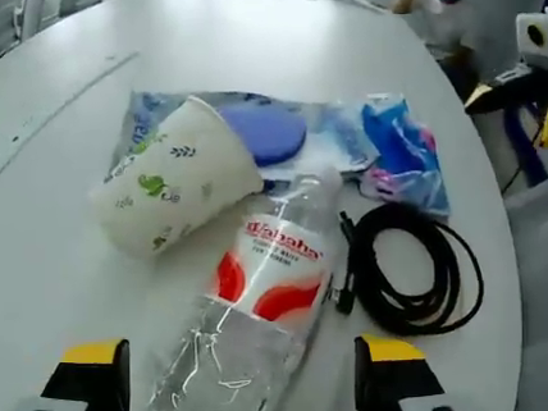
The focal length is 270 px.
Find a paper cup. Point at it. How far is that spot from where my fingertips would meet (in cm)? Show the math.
Where the fingertips would meet: pixel (230, 332), depth ≈ 12.4 cm
Paper cup: pixel (190, 168), depth ≈ 12.7 cm
Ahead = object depth - fingertip depth = 12.7 - 12.4 = 0.3 cm
Right of the fingertips ≈ -2.0 cm
Down from the fingertips ≈ -7.9 cm
Total distance = sqrt(ahead^2 + right^2 + down^2) = sqrt(0.3^2 + (-2.0)^2 + (-7.9)^2) = 8.2 cm
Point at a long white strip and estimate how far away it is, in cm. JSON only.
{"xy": [13, 142], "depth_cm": 23.2}
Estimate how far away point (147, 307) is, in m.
0.154
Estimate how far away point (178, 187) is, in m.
0.128
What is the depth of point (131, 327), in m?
0.147
